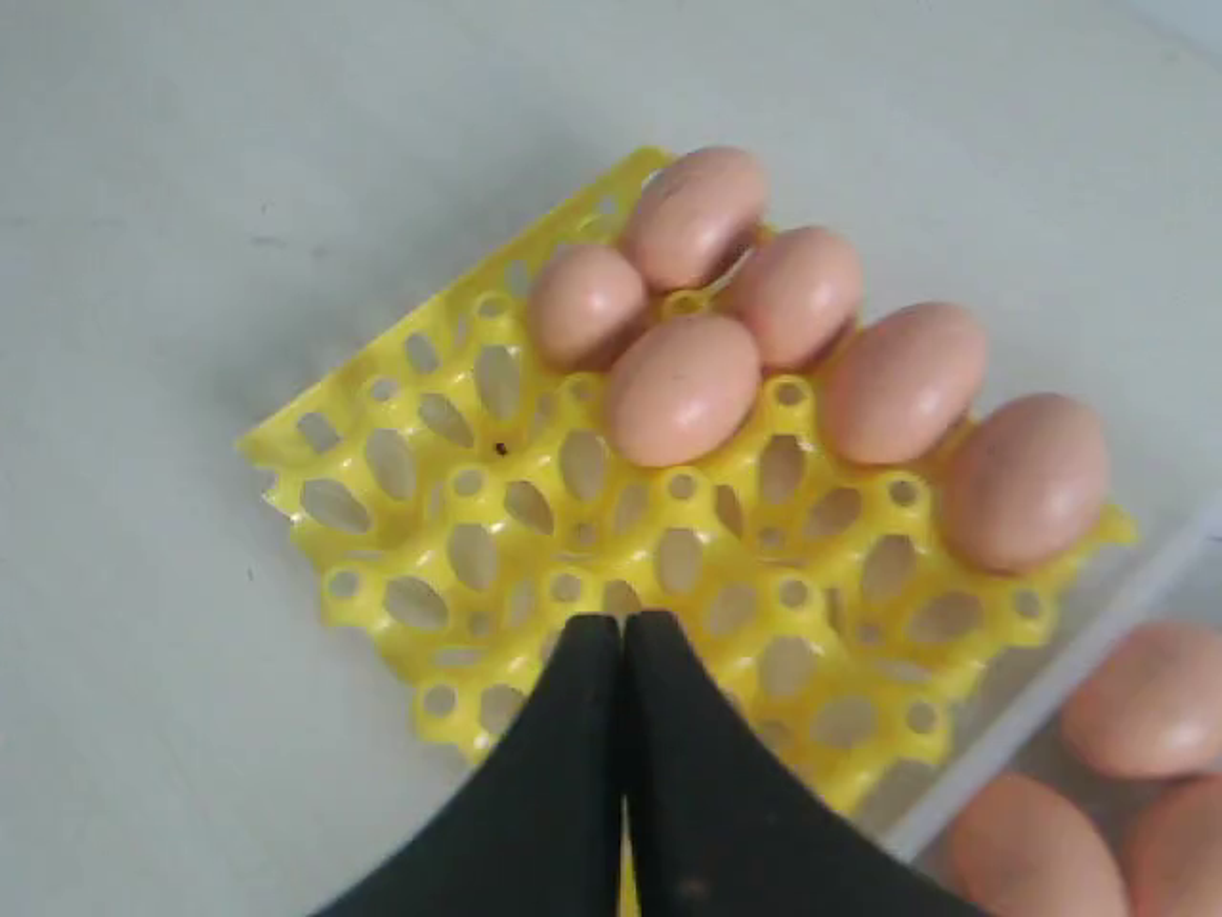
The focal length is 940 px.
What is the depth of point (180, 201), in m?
0.415
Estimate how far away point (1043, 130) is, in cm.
40.7
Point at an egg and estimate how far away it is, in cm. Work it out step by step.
Location: (684, 388)
Edges: (610, 426), (758, 352)
Span in pixels = √((758 − 610)² + (426 − 352)²) = 165 px
True span ≈ 5.1 cm
Depth = focal length × true span ÷ span in pixels = 940 × 5.1 ÷ 165 = 29.1 cm
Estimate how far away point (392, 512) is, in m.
0.310
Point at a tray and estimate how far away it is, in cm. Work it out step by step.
Location: (442, 554)
Edges: (412, 310), (935, 765)
Span in pixels = √((935 − 412)² + (765 − 310)²) = 693 px
True span ≈ 21.9 cm
Depth = focal length × true span ÷ span in pixels = 940 × 21.9 ÷ 693 = 29.7 cm
